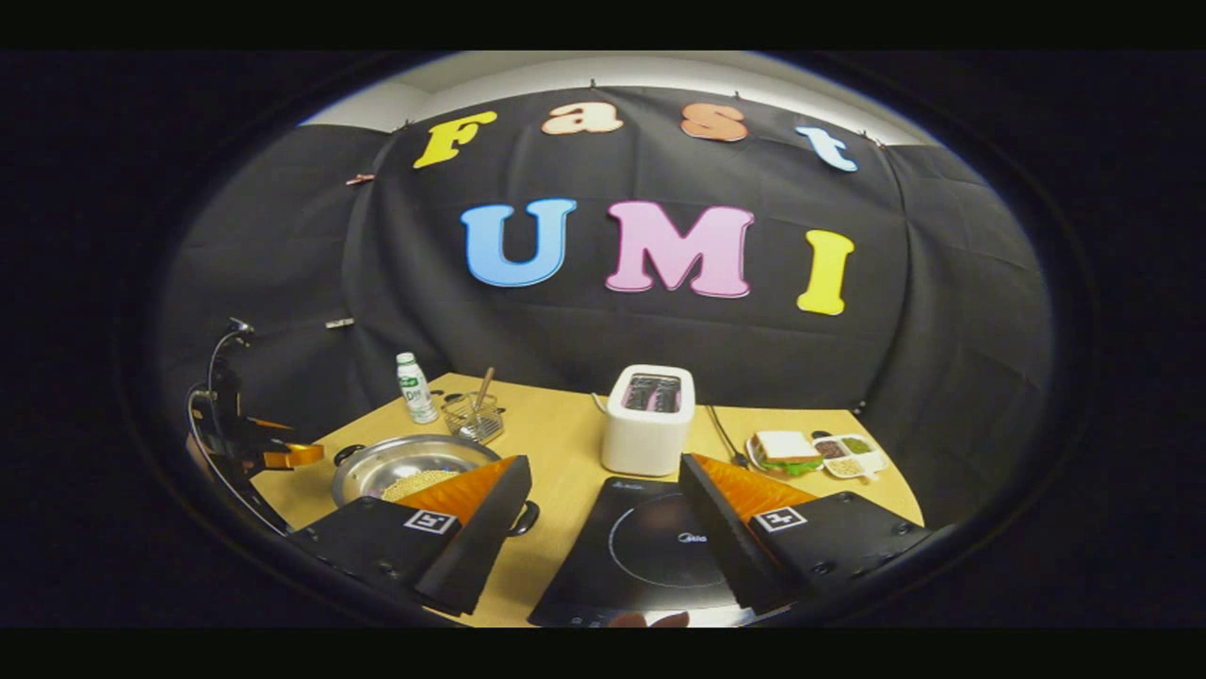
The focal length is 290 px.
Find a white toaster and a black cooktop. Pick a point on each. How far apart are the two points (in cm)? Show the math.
White toaster: at (651, 402), depth ~ 40.5 cm
Black cooktop: at (638, 569), depth ~ 20.6 cm
Gap across the image ~ 17.4 cm
Depth gap = 40.5 - 20.6 = 19.9 cm
Distance = sqrt(gap across the image**2 + depth gap**2) = sqrt(17.4**2 + 19.9**2) = 26.4 cm
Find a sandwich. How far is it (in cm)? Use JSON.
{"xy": [785, 454], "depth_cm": 37.4}
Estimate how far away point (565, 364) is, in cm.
83.9
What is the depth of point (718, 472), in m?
0.115
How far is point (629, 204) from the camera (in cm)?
61.7
